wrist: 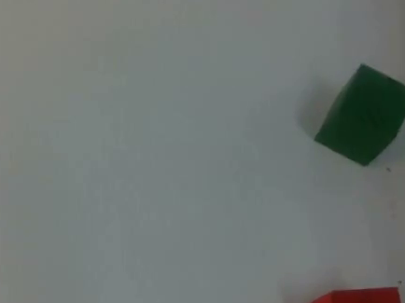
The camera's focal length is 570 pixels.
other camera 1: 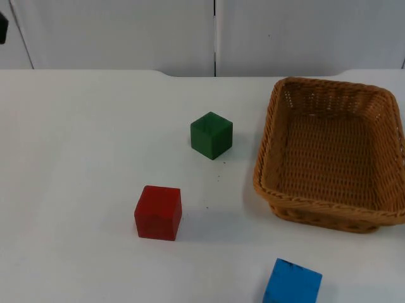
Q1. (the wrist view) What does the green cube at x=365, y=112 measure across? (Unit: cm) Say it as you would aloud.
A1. five centimetres

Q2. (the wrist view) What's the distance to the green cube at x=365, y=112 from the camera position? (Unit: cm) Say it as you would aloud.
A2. forty-four centimetres

